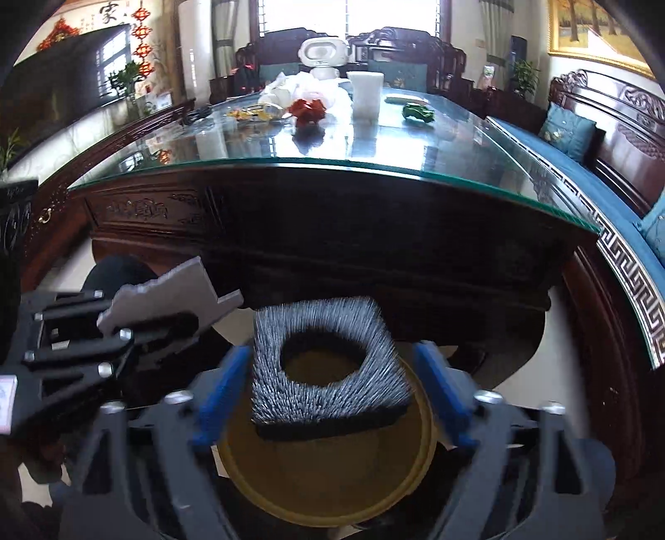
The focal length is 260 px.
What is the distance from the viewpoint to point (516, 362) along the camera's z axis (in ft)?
1.11

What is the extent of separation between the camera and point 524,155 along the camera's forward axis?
312 mm

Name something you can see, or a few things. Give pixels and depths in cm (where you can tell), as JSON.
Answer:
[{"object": "yellow bin", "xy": [323, 473]}, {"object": "white foam block", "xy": [365, 94], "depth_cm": 32.6}, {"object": "glass-topped dark wood table", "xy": [332, 165]}, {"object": "red wrapper", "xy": [308, 110], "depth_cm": 28.1}]

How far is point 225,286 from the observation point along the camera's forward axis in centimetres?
39.0

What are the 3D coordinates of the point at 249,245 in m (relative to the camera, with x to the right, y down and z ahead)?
(-0.112, -0.046, 0.337)

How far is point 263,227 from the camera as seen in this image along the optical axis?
309 mm

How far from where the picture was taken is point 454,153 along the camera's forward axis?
0.26 metres

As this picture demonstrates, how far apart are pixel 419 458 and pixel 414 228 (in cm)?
28.3

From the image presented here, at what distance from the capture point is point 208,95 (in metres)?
1.82

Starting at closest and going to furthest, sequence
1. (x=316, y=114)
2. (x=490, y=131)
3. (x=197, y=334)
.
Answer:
(x=197, y=334) → (x=316, y=114) → (x=490, y=131)

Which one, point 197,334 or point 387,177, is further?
point 387,177

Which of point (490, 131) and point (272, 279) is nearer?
point (272, 279)

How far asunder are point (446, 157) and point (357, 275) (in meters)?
0.18

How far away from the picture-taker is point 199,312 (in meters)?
0.14

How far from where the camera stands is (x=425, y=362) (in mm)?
99

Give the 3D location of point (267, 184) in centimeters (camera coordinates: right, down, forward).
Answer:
(-6.7, -9.9, 24.7)

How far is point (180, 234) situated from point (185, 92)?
2.77m

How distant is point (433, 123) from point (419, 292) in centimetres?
31.5
